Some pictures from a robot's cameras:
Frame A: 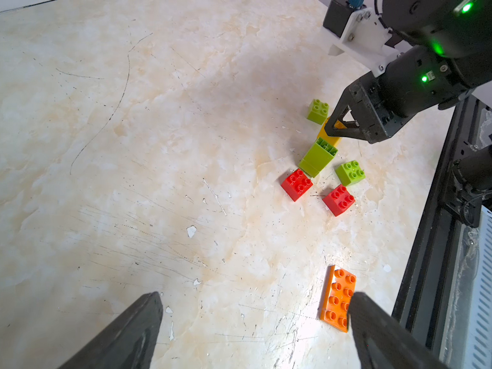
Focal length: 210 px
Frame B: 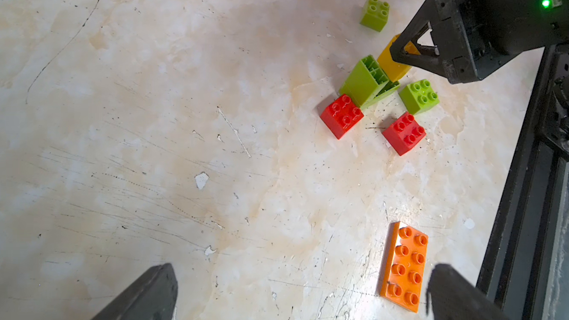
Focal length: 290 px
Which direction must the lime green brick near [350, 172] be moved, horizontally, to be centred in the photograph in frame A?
left
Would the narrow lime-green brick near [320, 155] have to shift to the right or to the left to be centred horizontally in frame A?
left
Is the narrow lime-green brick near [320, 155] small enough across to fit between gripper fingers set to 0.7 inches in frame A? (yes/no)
no
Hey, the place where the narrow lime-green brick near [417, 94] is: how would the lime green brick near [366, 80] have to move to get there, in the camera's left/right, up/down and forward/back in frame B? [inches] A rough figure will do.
3 inches to the right, 0 inches down, 2 inches forward
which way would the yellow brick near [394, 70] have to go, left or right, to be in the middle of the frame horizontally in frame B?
left
